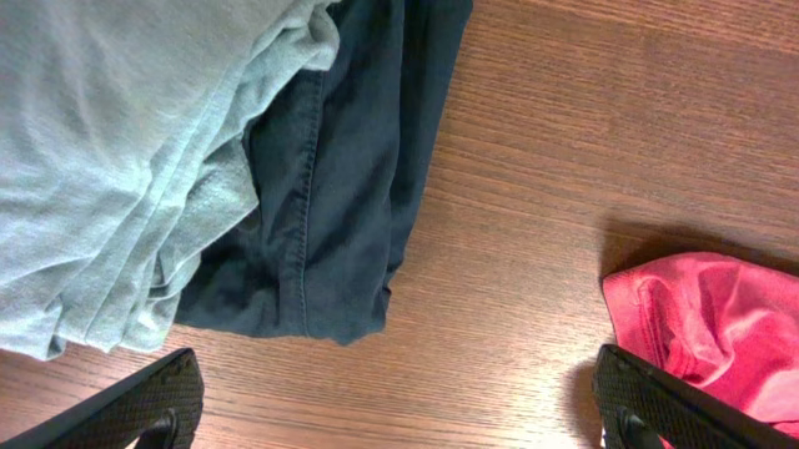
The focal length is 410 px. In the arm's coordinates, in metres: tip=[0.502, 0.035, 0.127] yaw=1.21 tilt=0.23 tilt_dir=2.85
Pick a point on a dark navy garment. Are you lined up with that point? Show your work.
Dark navy garment: pixel (337, 187)
Going straight down, the gripper lands at: (403, 242)
Offset right in the image: about -0.027 m
Offset up in the image: about 0.030 m
Image right, in the arm's axes = (cos(yaw), sin(yaw)) = (cos(1.21), sin(1.21)) = (0.353, 0.936)
Image up, in the arm's axes = (-sin(yaw), cos(yaw)) = (-0.936, 0.353)
Move = offset right * image right + offset up * image up = -0.027 * (0.353, 0.936) + 0.030 * (-0.936, 0.353) = (-0.038, -0.015) m
Target = tip + move = (0.502, 0.035) + (-0.038, -0.015) = (0.464, 0.020) m
Distance to move = sqrt((-0.038)^2 + (-0.015)^2) = 0.041 m
Lined up (within 0.02 m)? 0.041 >= 0.02, so no
